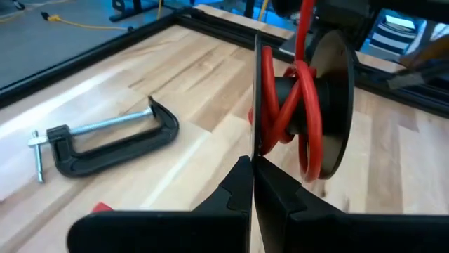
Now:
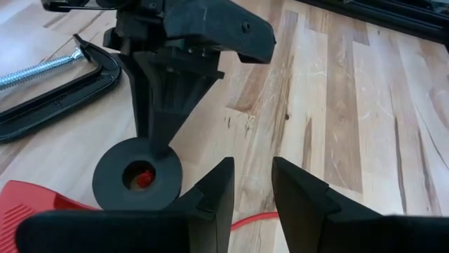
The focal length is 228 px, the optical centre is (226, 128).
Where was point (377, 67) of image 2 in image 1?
[427, 156]
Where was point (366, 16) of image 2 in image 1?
[415, 103]
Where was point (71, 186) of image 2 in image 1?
hidden
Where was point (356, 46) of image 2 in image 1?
[402, 130]
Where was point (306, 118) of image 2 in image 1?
[344, 198]
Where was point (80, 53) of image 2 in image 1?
[150, 111]
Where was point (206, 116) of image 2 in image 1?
hidden
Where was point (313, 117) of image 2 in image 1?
[352, 198]
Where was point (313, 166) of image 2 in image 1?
hidden
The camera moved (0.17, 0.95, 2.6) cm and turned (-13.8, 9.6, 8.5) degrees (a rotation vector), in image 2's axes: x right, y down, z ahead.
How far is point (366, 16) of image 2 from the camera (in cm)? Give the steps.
In image 1: (415, 103)
Lens distortion: small
Without the rotation = (415, 103) rotated by (13.8, -9.6, -8.5) degrees = (359, 27)
Disparity in y = 27 - 16 = 11 px
Pixels from centre = 27 - 128 = -101 px
Depth = (focal length * move down - pixels from centre * move ahead) / disparity = (228 * 0.95 - (-101) * 2.6) / 11 = (216.6 - (-262.6)) / 11 = 479.2 / 11 = 43.6 cm
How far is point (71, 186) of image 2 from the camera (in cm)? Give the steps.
In image 1: hidden, so can't triangulate
Depth ~ 20.3 cm
